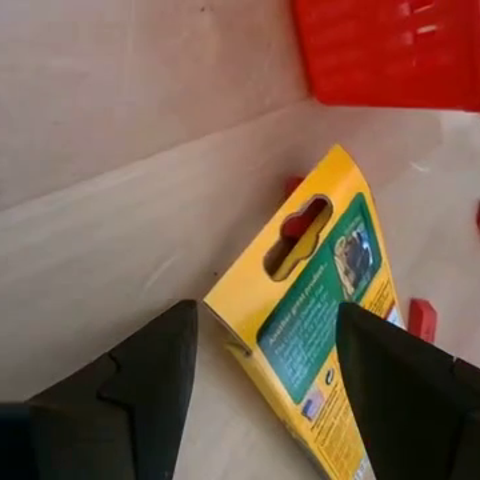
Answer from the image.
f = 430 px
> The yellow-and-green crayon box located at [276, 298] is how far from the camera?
121 mm
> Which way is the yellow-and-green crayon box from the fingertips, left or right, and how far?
right 4 mm
